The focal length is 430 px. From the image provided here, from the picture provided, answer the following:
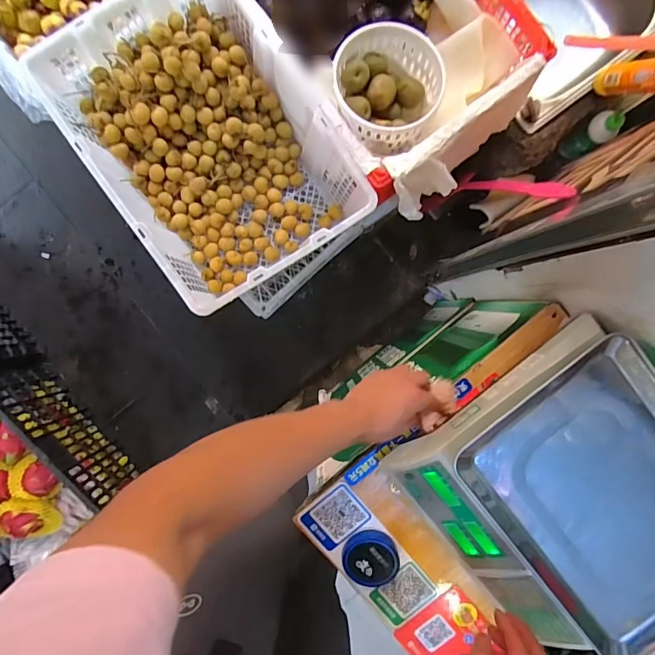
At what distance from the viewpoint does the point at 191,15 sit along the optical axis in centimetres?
77.9

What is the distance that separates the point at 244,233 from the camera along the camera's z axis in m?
0.856

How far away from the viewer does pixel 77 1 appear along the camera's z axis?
0.806m

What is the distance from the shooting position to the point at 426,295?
122.0cm

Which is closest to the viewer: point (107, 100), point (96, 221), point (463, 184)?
point (107, 100)

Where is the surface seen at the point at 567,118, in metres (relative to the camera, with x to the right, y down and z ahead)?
(0.505, -0.436, 0.908)

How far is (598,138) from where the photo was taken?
946 millimetres

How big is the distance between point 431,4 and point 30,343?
1.237m

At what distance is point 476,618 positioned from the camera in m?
0.601

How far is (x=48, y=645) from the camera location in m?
0.179

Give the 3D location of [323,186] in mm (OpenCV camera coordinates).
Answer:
(-6, -276, 868)

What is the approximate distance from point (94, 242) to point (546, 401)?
1190 mm

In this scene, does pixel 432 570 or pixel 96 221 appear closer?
pixel 432 570

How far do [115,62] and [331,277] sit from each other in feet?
2.145

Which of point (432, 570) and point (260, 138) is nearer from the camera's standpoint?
point (432, 570)

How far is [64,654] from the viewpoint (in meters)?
0.180

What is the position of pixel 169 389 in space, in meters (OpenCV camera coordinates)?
(-0.434, 0.173, 1.204)

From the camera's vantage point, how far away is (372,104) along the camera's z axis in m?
0.741

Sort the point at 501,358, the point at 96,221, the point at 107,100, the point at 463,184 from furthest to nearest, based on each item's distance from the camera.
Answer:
the point at 96,221, the point at 463,184, the point at 107,100, the point at 501,358

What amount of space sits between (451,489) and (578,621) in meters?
0.209

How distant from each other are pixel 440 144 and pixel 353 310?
0.596m

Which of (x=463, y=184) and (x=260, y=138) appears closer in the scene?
(x=260, y=138)

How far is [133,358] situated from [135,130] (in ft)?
2.128
